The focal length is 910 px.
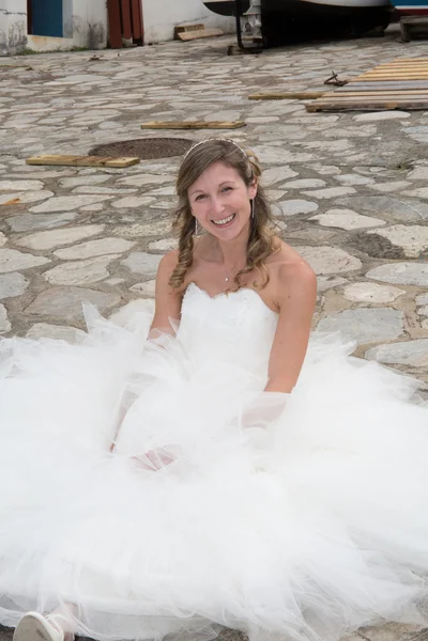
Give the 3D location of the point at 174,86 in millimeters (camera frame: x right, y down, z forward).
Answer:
(-476, -2865, 11133)

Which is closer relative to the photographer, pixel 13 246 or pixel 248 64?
pixel 13 246

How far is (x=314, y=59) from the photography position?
13.1m

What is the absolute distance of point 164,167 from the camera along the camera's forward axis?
6621 millimetres

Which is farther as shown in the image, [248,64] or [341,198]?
[248,64]

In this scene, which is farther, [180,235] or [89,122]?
[89,122]

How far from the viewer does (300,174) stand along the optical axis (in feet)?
20.1

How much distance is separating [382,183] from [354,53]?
27.7ft

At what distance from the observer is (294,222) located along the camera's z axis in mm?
5059

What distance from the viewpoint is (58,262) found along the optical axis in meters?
4.70

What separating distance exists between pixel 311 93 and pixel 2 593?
792cm

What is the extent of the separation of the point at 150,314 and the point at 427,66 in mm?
7953

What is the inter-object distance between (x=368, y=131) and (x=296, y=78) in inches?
156

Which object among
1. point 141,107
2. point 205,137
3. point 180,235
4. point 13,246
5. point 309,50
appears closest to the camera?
point 180,235

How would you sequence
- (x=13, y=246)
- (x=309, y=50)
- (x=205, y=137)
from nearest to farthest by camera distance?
(x=13, y=246) → (x=205, y=137) → (x=309, y=50)

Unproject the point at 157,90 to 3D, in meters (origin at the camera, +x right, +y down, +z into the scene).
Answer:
(-0.66, -2.73, 10.80)

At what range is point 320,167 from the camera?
6.30 m

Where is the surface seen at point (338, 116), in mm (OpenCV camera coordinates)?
(1096, -1792, 8023)

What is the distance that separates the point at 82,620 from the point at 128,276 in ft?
8.33

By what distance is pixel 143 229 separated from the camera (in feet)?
17.0

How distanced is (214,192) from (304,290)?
1.27ft

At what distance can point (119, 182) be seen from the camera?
6.32 m

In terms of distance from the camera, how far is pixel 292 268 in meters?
2.71
